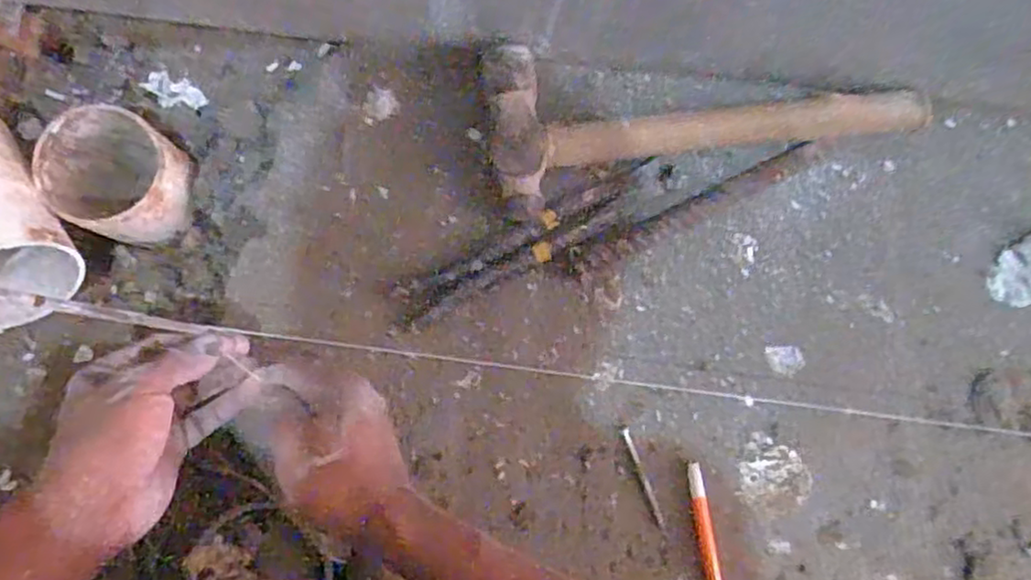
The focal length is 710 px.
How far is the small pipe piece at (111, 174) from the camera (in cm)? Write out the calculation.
Opposite edges: (31, 171), (193, 171)
Actual size parallel to the image plane ≈ 12.1 cm
Size in pixels = 193 - 31 = 162 px
Depth = focal length · actual size / size in pixels = 710 · 12.1 / 162 = 53.0 cm
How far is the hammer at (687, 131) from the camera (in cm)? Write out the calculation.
Opposite edges: (478, 62), (930, 117)
Actual size parallel to the image plane ≈ 32.2 cm
Size in pixels = √((930 - 478)² + (117 - 62)²) = 455 px
Depth = focal length · actual size / size in pixels = 710 · 32.2 / 455 = 50.2 cm
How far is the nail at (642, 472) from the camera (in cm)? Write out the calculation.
Opposite edges: (622, 428), (663, 529)
Actual size parallel to the image plane ≈ 7.6 cm
Size in pixels = √((663 - 622)² + (529 - 428)²) = 109 px
Depth = focal length · actual size / size in pixels = 710 · 7.6 / 109 = 49.5 cm
